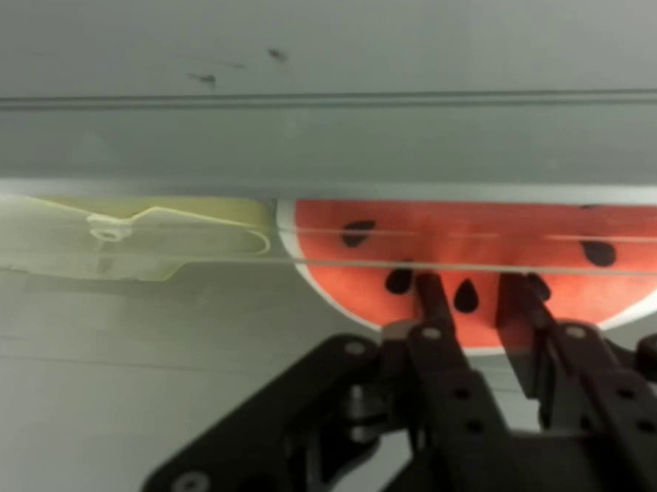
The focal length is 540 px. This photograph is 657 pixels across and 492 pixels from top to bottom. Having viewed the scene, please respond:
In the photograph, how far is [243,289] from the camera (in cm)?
26.2

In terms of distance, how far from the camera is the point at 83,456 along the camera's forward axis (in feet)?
0.811

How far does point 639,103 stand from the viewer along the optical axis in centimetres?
9.5

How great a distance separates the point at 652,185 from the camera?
8.6 cm

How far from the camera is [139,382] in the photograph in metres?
0.256

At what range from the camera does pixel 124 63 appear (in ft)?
0.414

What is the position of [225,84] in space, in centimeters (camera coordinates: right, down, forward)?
(-2.2, -3.4, 11.7)

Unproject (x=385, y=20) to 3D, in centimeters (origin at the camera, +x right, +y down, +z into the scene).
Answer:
(1.3, -5.0, 11.8)

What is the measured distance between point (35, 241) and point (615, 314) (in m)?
0.226

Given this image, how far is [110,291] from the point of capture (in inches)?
10.77

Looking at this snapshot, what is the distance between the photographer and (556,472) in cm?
8.5

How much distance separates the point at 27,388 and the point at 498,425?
25.2cm

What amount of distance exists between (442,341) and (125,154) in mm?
79

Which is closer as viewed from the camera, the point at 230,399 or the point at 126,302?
the point at 230,399

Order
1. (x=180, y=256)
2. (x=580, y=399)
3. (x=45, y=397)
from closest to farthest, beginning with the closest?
(x=580, y=399), (x=180, y=256), (x=45, y=397)

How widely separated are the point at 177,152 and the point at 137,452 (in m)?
0.179

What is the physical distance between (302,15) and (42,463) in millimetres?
230

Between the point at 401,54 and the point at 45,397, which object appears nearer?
the point at 401,54

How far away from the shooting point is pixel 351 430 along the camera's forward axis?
0.121m

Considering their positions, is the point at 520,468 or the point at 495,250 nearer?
the point at 520,468

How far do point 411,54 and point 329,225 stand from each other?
0.201 ft

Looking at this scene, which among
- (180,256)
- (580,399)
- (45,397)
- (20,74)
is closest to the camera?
(580,399)

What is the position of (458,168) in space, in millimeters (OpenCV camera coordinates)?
(23, -14, 95)
